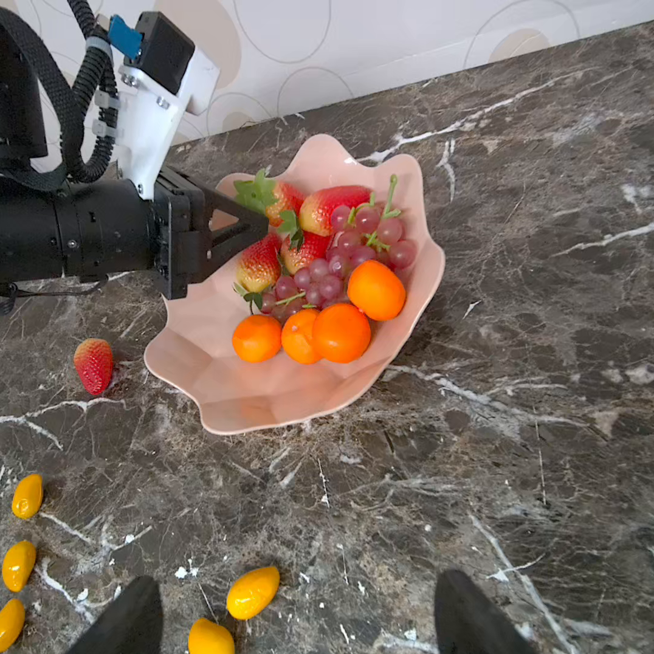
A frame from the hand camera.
Q1. Looking from the camera, where would a wedge on the small oval yellow fruit located at (x=212, y=644) stop it from drifting sideways into the small oval yellow-orange fruit located at (x=5, y=626), left or right?
A1. Left

Q2. From the camera's view, which side of the small oval yellow fruit located at (x=212, y=644) should you push, right or left, to slide it toward the small oval yellow-orange fruit located at (x=5, y=626)?
A2. Right

